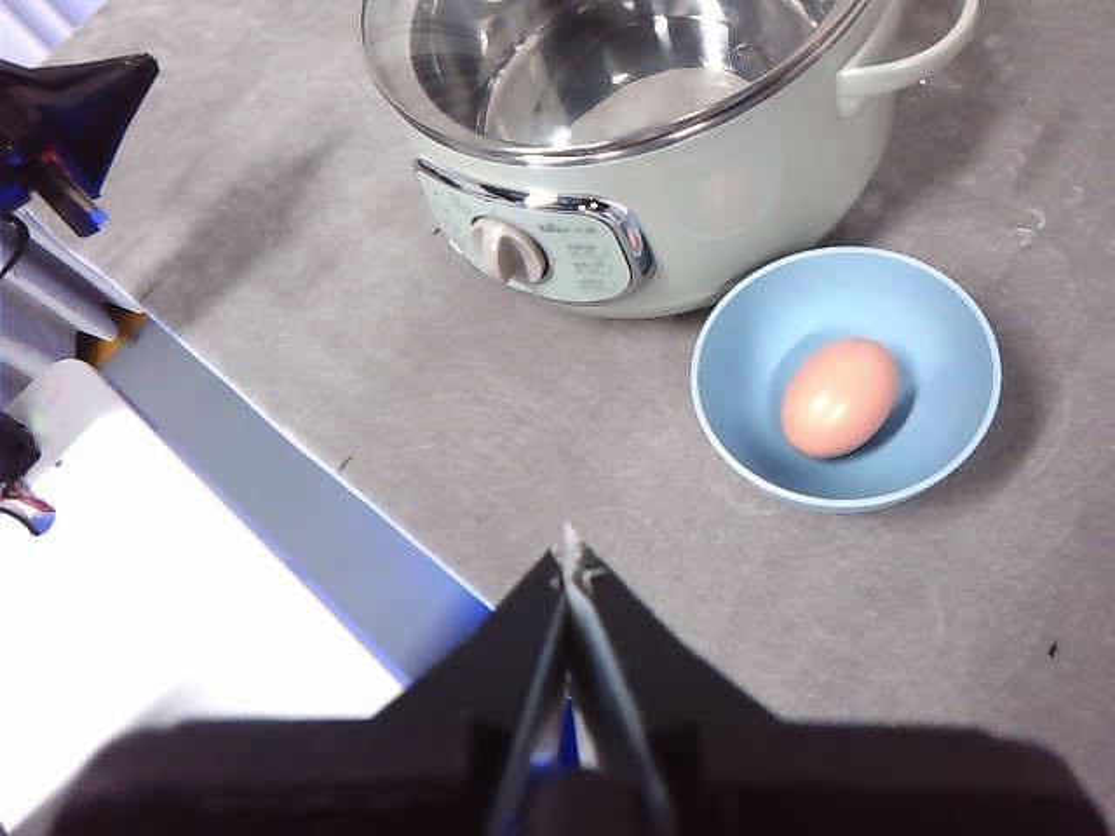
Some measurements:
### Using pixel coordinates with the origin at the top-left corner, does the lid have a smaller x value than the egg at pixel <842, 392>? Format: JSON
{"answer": "yes"}

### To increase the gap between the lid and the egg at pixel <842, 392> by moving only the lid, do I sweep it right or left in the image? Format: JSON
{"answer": "left"}

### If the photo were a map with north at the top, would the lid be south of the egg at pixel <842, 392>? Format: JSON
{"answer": "no"}

